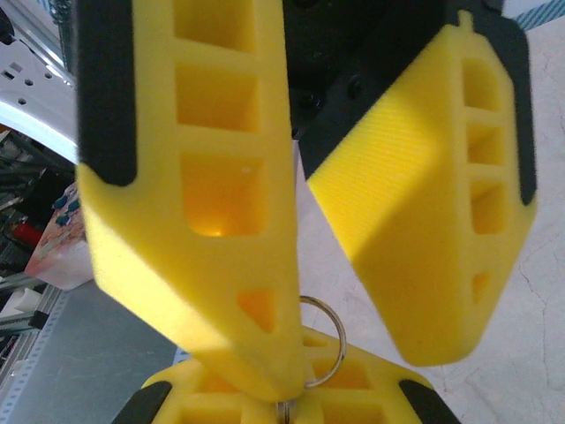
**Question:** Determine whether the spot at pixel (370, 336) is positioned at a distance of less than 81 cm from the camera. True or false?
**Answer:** True

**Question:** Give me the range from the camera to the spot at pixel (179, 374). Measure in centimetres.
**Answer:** Roughly 6.6 cm

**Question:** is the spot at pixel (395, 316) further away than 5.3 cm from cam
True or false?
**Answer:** True

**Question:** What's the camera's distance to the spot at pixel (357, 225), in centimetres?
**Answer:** Roughly 9.2 cm

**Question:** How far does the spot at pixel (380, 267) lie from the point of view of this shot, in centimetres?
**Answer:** Roughly 8.3 cm

